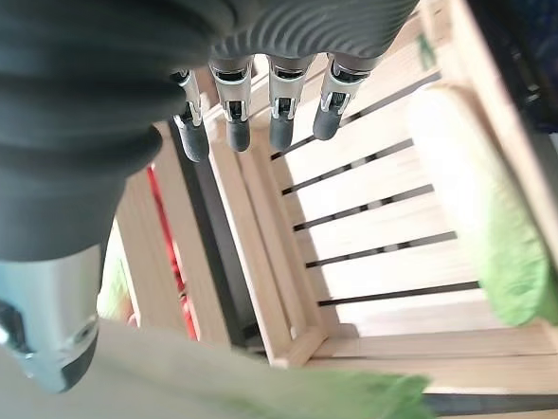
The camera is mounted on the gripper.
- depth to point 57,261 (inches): 2
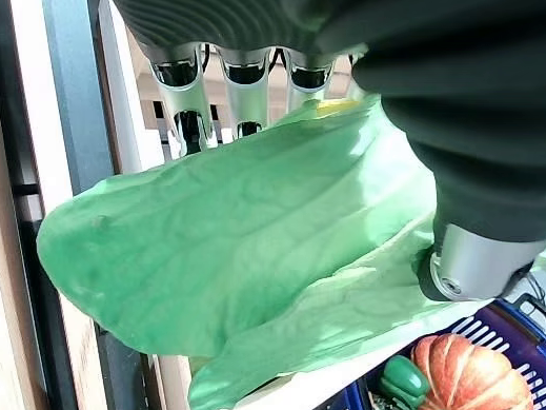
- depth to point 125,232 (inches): 4
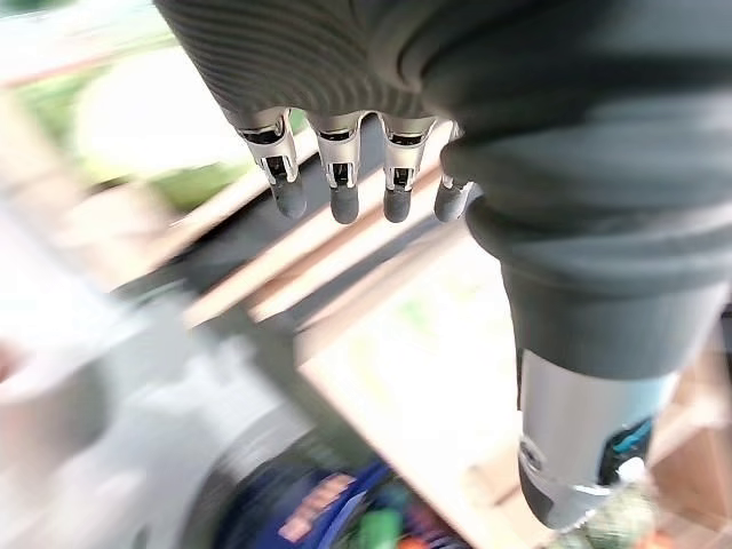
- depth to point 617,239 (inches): 2
